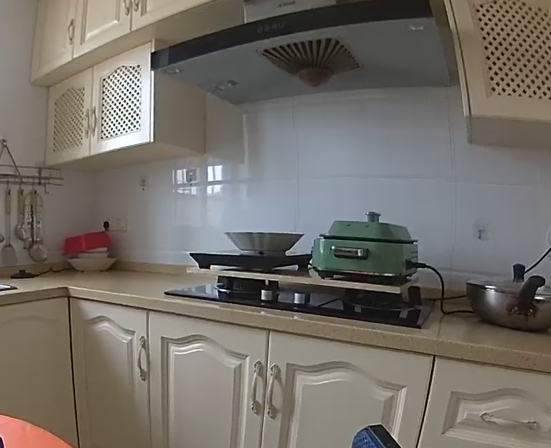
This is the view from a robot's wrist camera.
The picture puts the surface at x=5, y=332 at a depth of 1.15m.
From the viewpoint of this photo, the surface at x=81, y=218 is 2.14m away.
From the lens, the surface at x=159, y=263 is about 2.00m away.
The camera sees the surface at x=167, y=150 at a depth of 1.78m.
